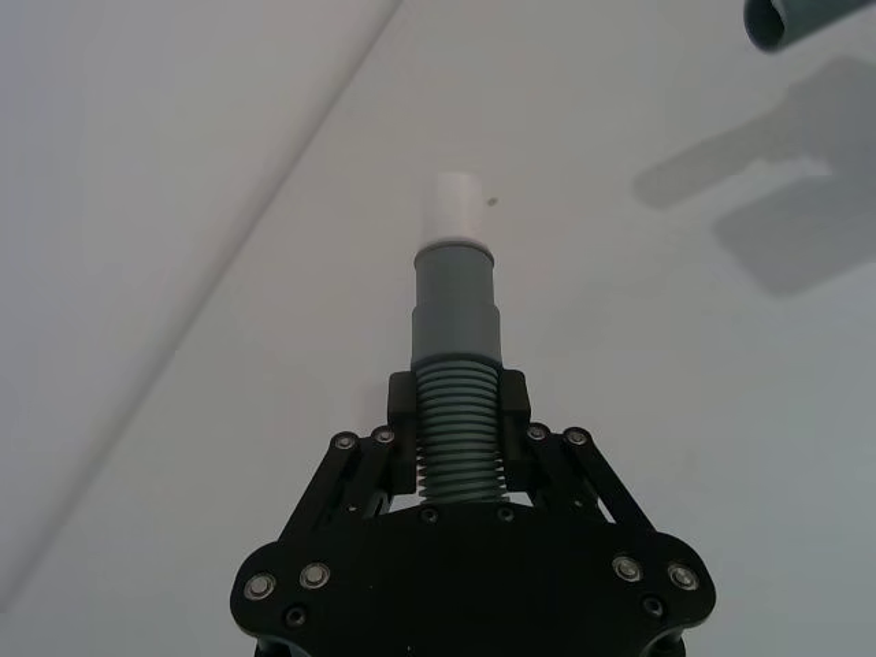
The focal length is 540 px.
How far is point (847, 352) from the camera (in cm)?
24.7
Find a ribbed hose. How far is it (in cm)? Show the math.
Position in the image: (457, 390)
Edges: (418, 433), (497, 428)
Size in pixels = √((497 - 418)² + (433 - 428)²) = 79 px
Real size ≈ 2.4 cm
Distance from the camera = focal length × real size / size in pixels = 540 × 2.4 / 79 = 16.4 cm
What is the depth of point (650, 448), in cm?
23.3
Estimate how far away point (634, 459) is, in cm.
23.1
